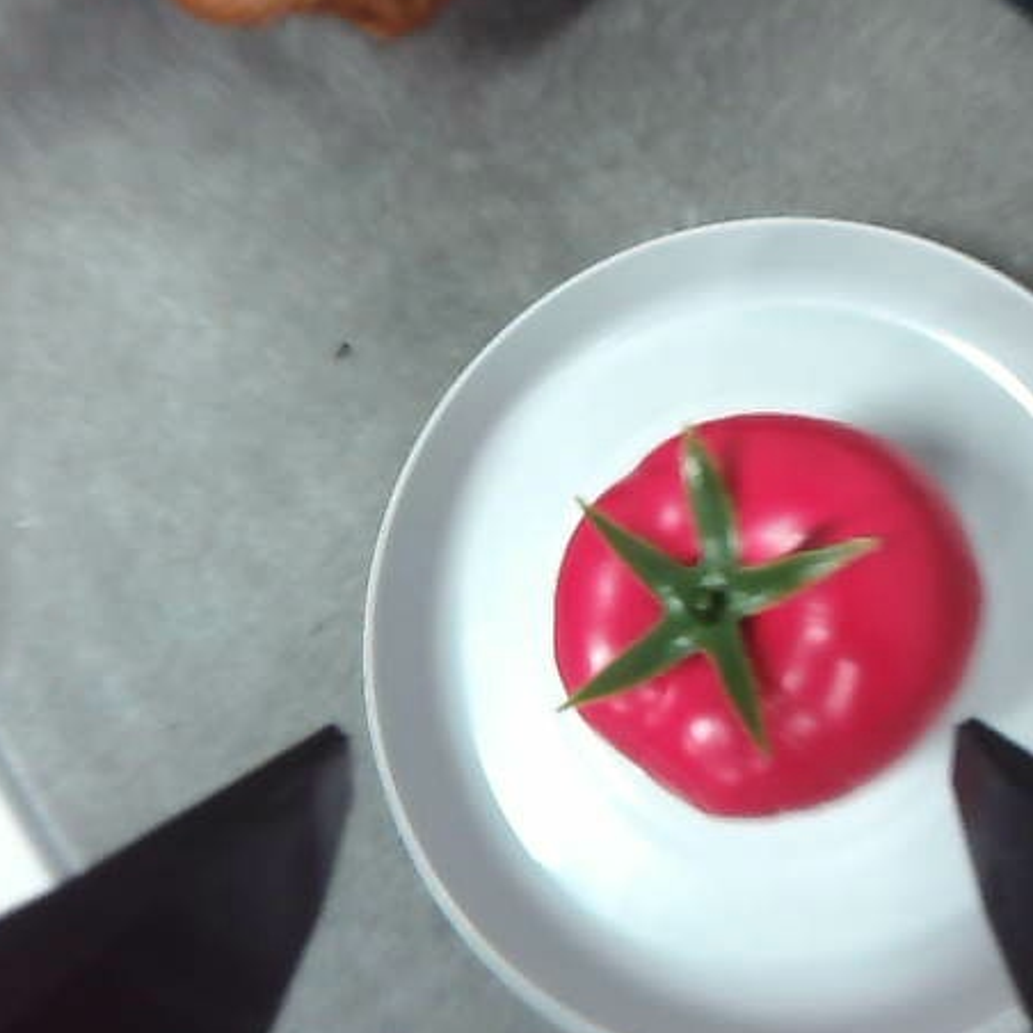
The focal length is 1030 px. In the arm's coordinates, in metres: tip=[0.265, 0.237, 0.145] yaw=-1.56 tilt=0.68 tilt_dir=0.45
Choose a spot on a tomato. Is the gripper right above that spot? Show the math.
Tomato: at (764, 611)
Where the gripper would land: (769, 758)
Offset right in the picture: about 0.001 m
Offset up in the picture: about 0.025 m
Picture right, in the arm's axes = (cos(yaw), sin(yaw)) = (cos(-1.56), sin(-1.56)) = (0.011, -1.000)
Picture up, in the arm's axes = (-sin(yaw), cos(yaw)) = (1.000, 0.011)
Move = offset right * picture right + offset up * picture up = 0.001 * (0.011, -1.000) + 0.025 * (1.000, 0.011) = (0.025, -0.001) m
Goal = tip + move = (0.265, 0.237) + (0.025, -0.001) = (0.290, 0.236) m
Length of the move = sqrt(0.025^2 + (-0.001)^2) = 0.025 m
Lined up (within 0.02 m)? 0.025 >= 0.02, so no
